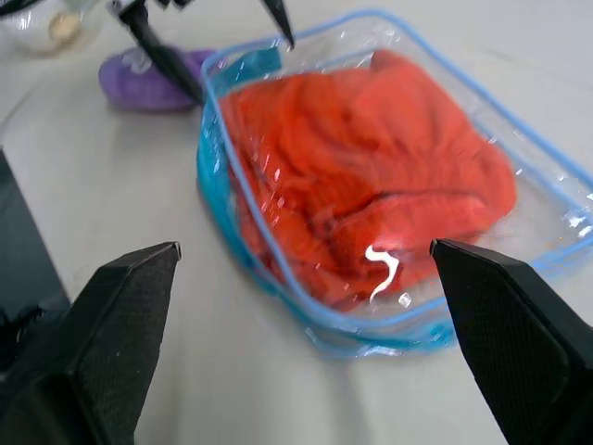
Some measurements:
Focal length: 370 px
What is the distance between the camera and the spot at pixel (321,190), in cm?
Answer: 21.2 cm
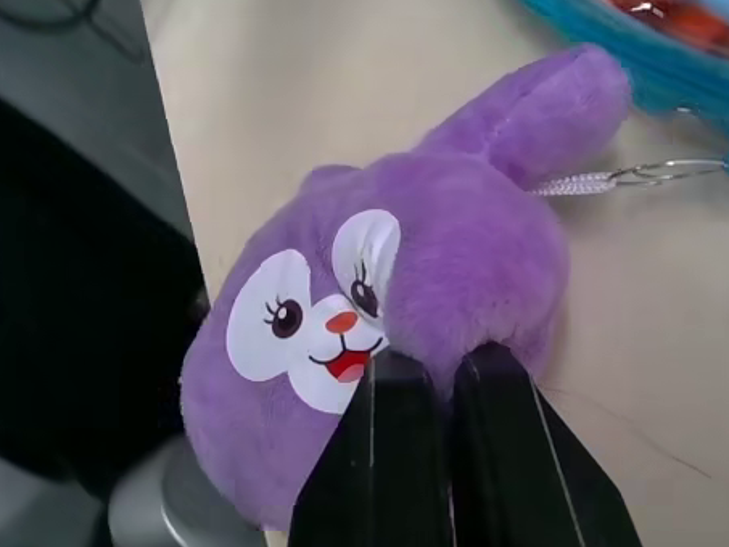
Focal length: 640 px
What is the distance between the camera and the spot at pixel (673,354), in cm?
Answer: 11.2 cm
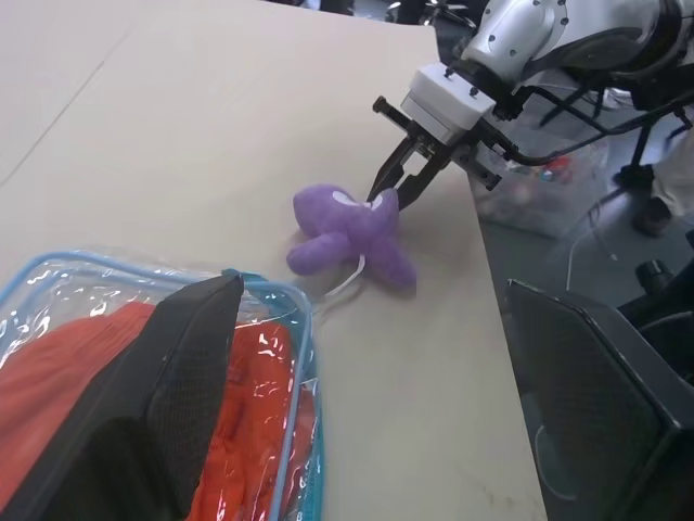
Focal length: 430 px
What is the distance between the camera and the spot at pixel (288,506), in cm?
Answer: 21.0 cm
